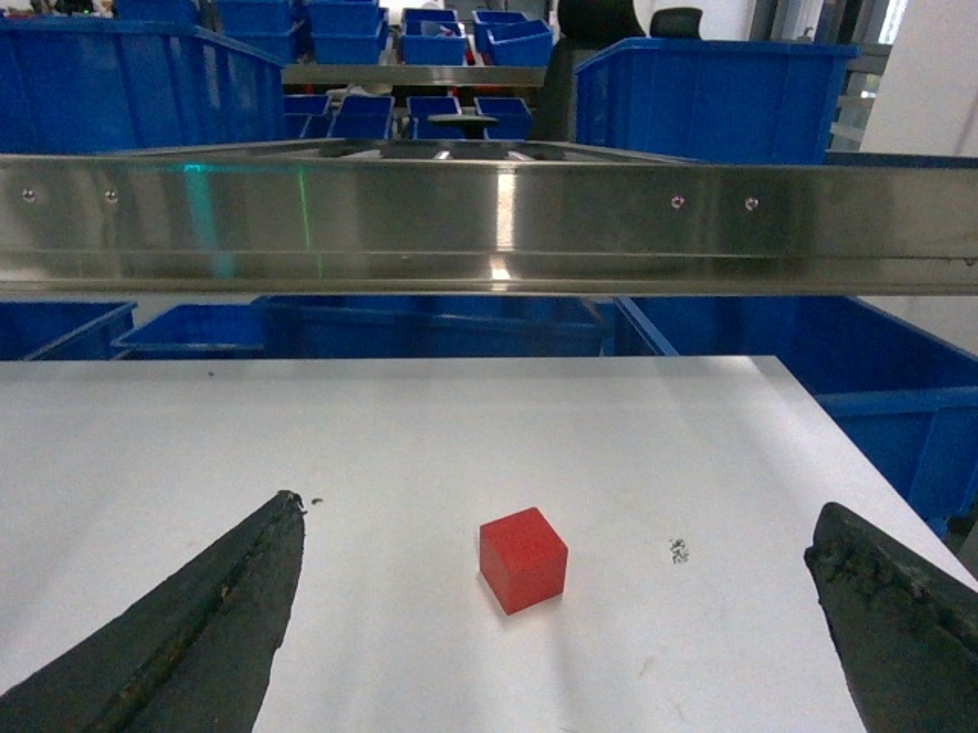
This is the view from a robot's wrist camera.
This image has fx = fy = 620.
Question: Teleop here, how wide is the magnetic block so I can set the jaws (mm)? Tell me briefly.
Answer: Probably around 50 millimetres.

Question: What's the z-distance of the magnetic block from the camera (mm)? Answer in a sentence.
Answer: I'd say 313 millimetres.

